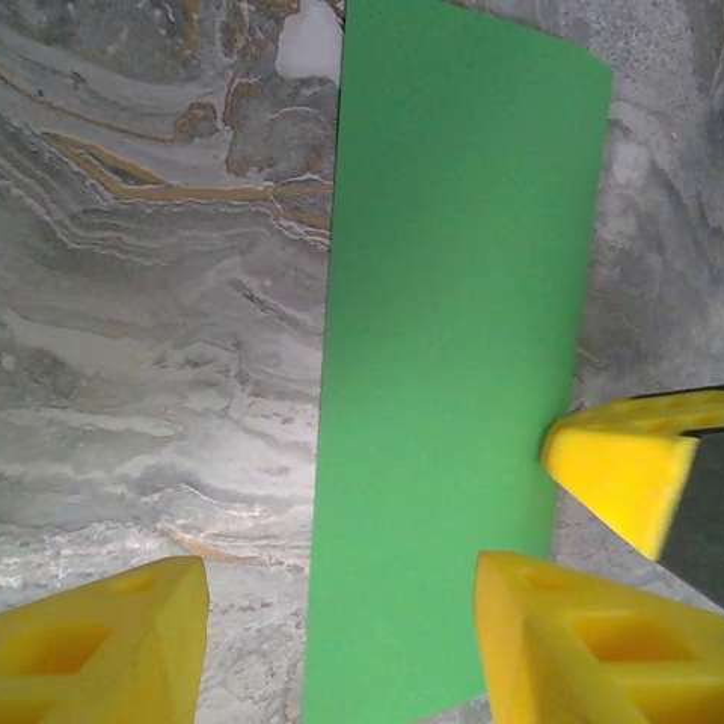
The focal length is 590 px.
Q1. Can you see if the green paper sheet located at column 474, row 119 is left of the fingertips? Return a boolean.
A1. false

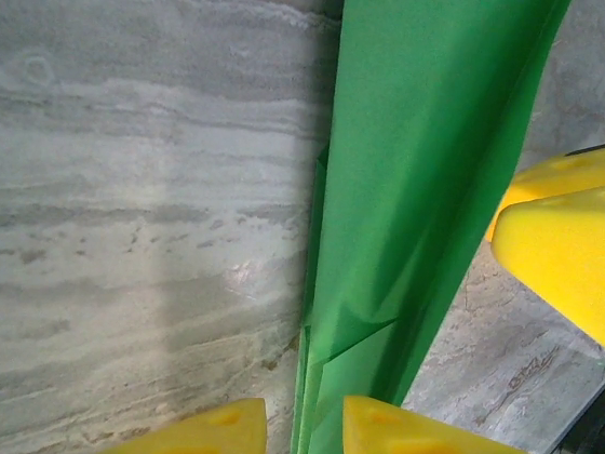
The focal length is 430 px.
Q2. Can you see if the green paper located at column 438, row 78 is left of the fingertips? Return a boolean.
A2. false

